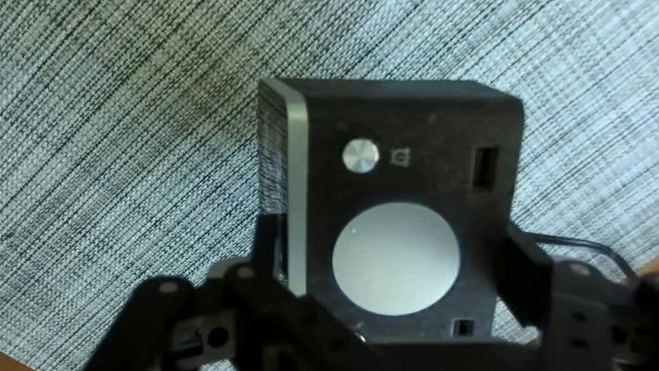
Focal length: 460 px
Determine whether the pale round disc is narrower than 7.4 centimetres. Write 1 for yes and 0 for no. 1
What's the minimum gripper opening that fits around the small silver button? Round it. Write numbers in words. one centimetre
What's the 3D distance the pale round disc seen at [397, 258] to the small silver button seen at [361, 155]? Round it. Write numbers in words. four centimetres
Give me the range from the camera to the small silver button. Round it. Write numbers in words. fourteen centimetres
